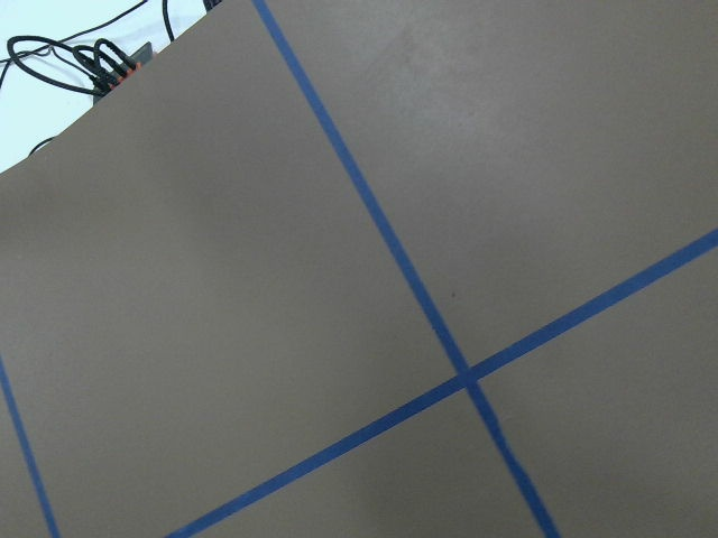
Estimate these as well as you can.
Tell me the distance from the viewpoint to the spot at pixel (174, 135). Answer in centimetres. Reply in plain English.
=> Approximately 48.1 cm.
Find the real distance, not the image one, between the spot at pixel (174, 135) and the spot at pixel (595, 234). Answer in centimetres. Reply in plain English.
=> 37.1 cm or so.
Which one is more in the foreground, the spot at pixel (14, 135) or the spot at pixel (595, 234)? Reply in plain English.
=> That's the spot at pixel (595, 234).
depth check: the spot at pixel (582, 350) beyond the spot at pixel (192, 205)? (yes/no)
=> no
